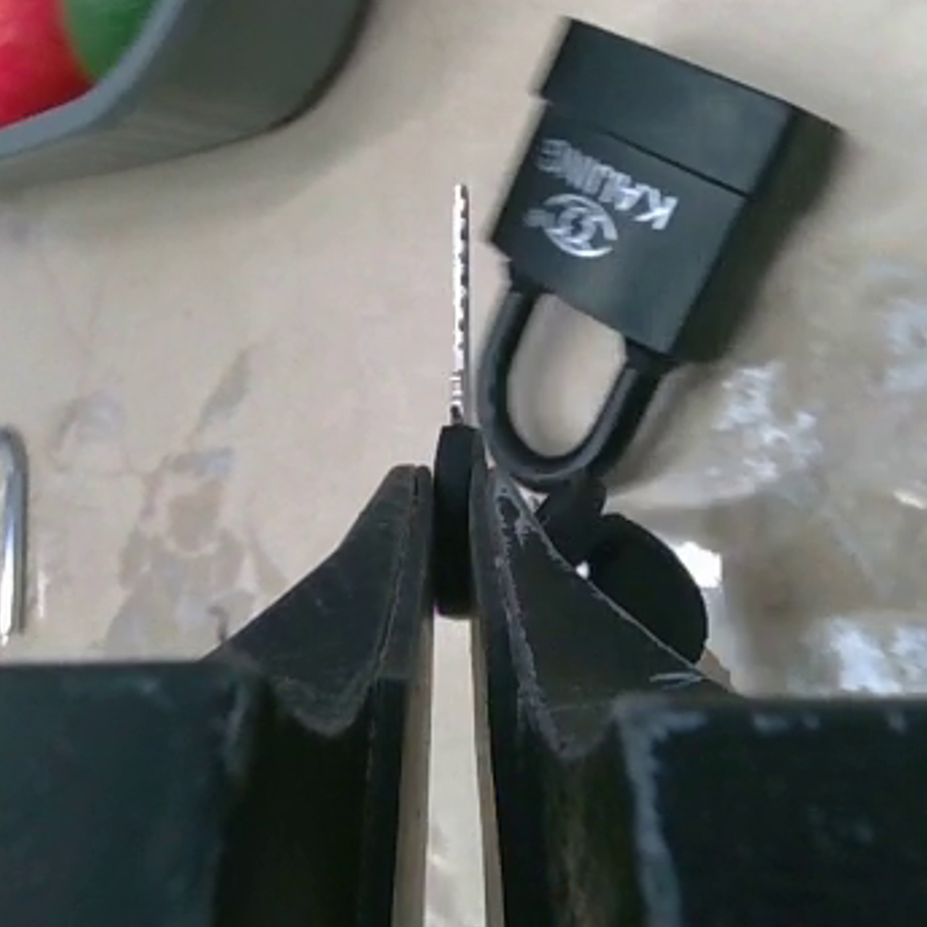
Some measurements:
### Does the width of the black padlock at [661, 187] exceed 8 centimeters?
no

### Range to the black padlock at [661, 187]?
18.2 centimeters

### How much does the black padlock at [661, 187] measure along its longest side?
8.4 centimeters

